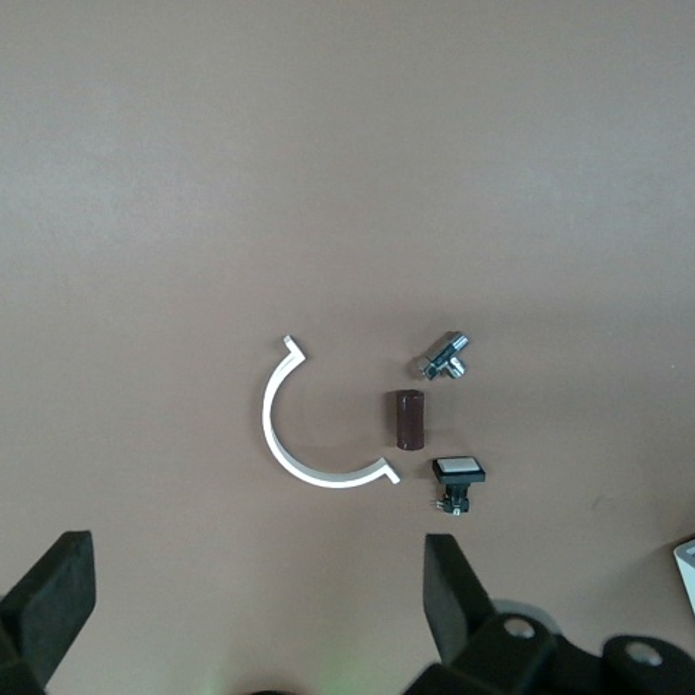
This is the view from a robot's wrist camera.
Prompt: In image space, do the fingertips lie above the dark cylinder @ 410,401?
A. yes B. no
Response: B.

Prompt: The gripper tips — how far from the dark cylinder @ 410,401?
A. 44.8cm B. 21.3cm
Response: A.

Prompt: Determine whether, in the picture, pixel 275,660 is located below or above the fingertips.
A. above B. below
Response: B.

